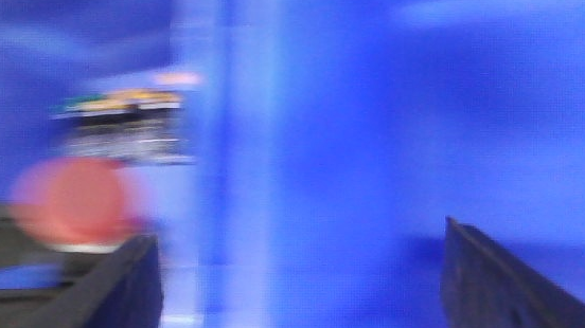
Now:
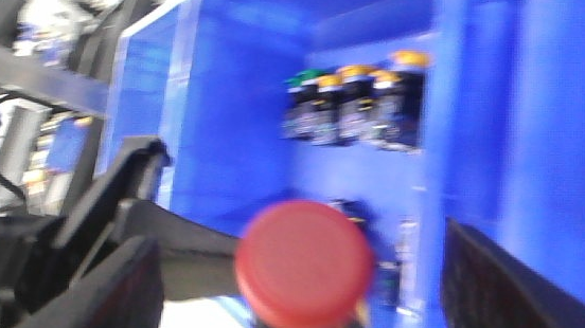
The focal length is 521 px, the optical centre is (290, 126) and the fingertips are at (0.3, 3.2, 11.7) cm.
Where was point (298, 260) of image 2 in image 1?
[82, 195]
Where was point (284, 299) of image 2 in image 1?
[76, 221]
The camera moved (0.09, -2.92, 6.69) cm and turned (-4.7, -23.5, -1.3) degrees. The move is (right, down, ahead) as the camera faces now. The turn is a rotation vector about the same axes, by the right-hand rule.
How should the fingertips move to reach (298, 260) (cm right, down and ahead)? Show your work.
Match in image 1: (82, 195)
Lens distortion: small
With the camera's turn undone = (82, 195) rotated by (4.7, 23.5, 1.3) degrees = (306, 146)
Disparity in y = 146 − 260 = -114 px
Pixels from centre = 146 − 126 = 20 px
Depth = (focal length × move down − pixels from centre × move ahead) ÷ disparity = (521 × (-2.92) − 20 × 6.69) ÷ (-114) = (-1521.32 − 133.8) ÷ (-114) = -1655.12 ÷ (-114) = 14.5 cm
Right of the camera = (x − centre x) × depth ÷ focal length = (298 − 290) × 14.5 ÷ 521 = 0.2 cm
Down from the camera = (y − centre y) × depth ÷ focal length = (260 − 126) × 14.5 ÷ 521 = 3.7 cm
Offset = (right, down, depth) − fingertips = (0.2, 3.7, 14.5) − (0.3, 3.2, 11.7) = (-0.1, 0.5, 2.8) cm
If I closed now, would that point be between the fingertips? no
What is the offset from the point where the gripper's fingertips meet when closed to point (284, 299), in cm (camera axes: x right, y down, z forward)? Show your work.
Match in image 1: (76, 221)
Lens distortion: small
With the camera's turn undone = (76, 221) rotated by (4.7, 23.5, 1.3) degrees = (300, 169)
Disparity in y = 169 − 299 = -130 px
Pixels from centre = 169 − 126 = 43 px
Depth = (focal length × move down − pixels from centre × move ahead) ÷ disparity = (521 × (-2.92) − 43 × 6.69) ÷ (-130) = (-1521.32 − 287.67) ÷ (-130) = -1808.99 ÷ (-130) = 13.9 cm
Right of the camera = (x − centre x) × depth ÷ focal length = (284 − 290) × 13.9 ÷ 521 = -0.2 cm
Down from the camera = (y − centre y) × depth ÷ focal length = (299 − 126) × 13.9 ÷ 521 = 4.6 cm
Offset = (right, down, depth) − fingertips = (-0.2, 4.6, 13.9) − (0.3, 3.2, 11.7) = (-0.5, 1.4, 2.2) cm
If I closed now, would that point be between the fingertips? no
